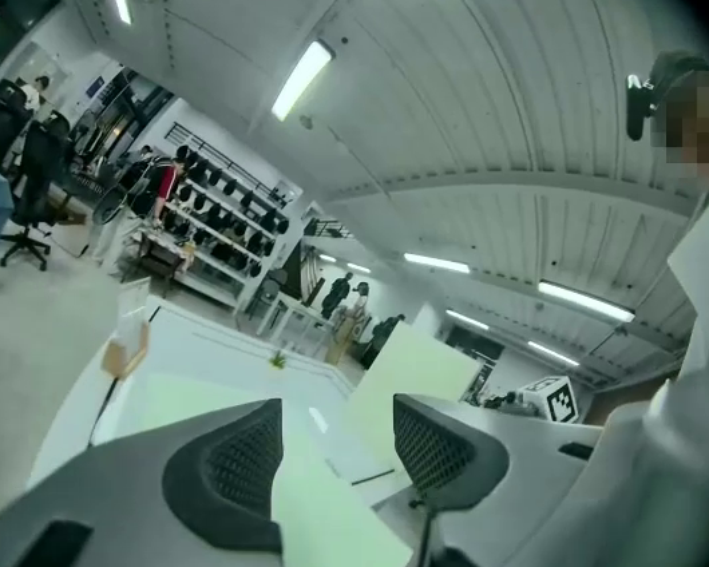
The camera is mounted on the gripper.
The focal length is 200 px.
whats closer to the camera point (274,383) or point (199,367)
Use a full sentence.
Comparing point (274,383) with point (199,367), the nearer to the camera is point (199,367).
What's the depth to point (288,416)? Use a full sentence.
From the viewpoint of this photo, point (288,416) is 37.7 cm away.
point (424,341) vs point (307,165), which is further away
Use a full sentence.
Comparing point (424,341) with point (307,165), the object at greater depth is point (307,165).
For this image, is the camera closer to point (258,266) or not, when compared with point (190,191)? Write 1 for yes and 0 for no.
0
